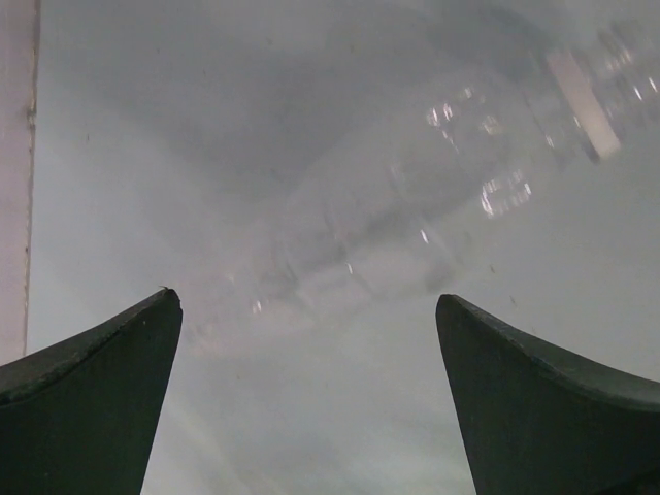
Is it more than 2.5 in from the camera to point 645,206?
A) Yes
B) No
A
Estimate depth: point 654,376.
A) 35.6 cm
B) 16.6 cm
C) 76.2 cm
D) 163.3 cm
B
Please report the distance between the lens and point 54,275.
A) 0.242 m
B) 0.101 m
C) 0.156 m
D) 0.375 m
D
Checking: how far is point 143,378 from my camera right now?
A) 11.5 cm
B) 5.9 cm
A
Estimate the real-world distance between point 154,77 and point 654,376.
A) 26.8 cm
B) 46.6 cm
A
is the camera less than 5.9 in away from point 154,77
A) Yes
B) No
B
